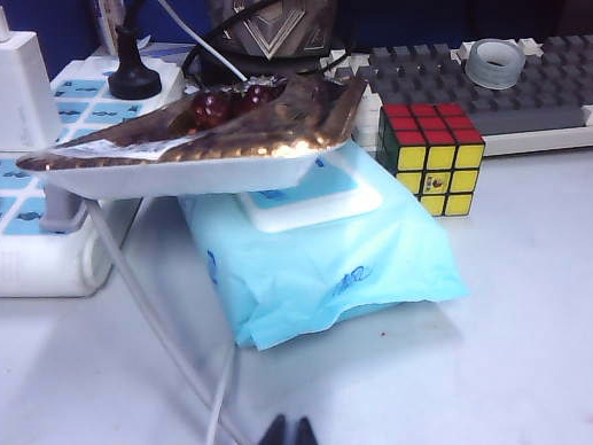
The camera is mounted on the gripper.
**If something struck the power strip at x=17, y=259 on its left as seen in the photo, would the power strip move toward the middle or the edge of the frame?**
the middle

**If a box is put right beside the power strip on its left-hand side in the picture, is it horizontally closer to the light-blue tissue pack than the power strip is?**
no

